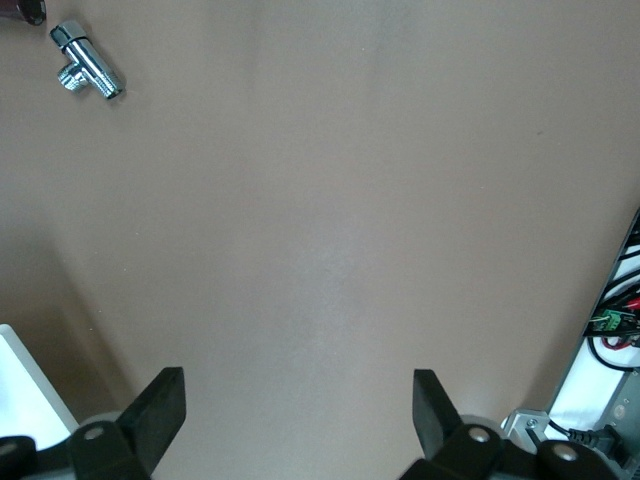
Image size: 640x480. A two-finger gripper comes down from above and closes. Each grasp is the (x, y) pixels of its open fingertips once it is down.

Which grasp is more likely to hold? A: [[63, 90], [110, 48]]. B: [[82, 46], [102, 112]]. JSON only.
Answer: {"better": "A", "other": "finger_hits_object"}

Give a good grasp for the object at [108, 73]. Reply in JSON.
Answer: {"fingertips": [[58, 88], [114, 50]]}

